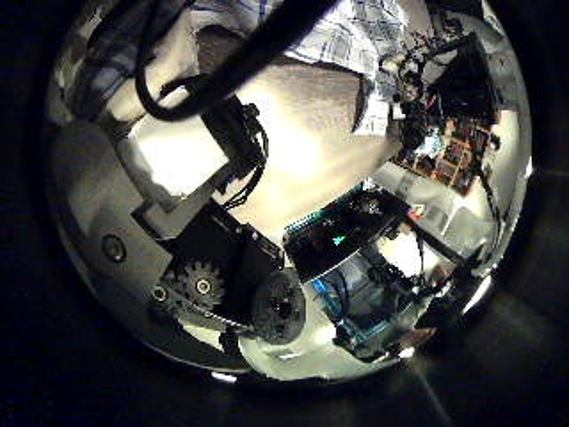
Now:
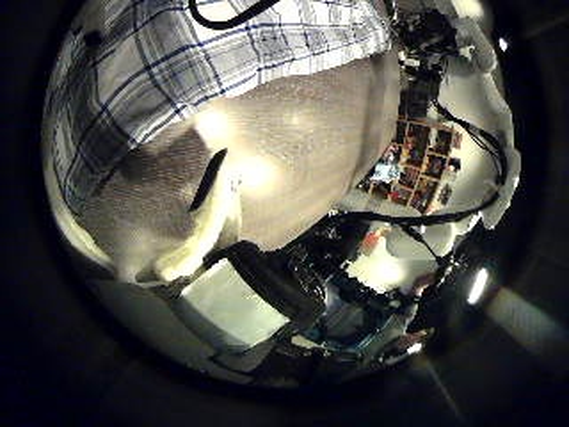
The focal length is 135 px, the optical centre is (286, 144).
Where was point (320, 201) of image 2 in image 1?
[348, 174]
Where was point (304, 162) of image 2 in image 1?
[325, 136]
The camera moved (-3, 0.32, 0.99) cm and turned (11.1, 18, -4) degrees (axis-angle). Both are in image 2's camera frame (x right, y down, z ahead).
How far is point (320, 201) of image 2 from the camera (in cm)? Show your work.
Match in image 1: (348, 174)
Lens distortion: small
Corrected for the turn = (348, 174) rotated by (-11.1, -18, 4) degrees = (301, 202)
Disparity in x = 301 - 320 = -19 px
Pixels from centre = 301 - 286 = 15 px
Depth = (focal length * move right - pixels from centre * move ahead) / disparity = (135 * (-3) - 15 * 0.99) / (-19) = (-405 - 14.85) / (-19) = -419.85 / (-19) = 22.1 cm
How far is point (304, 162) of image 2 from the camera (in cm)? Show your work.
Match in image 1: (325, 136)
Lens distortion: small
Corrected for the turn = (325, 136) rotated by (-11.1, -18, 4) degrees = (281, 163)
Disparity in x = 281 - 304 = -23 px
Pixels from centre = 281 - 286 = -5 px
Depth = (focal length * move right - pixels from centre * move ahead) / disparity = (135 * (-3) - (-5) * 0.99) / (-23) = (-405 - (-4.95)) / (-23) = -400.05 / (-23) = 17.4 cm
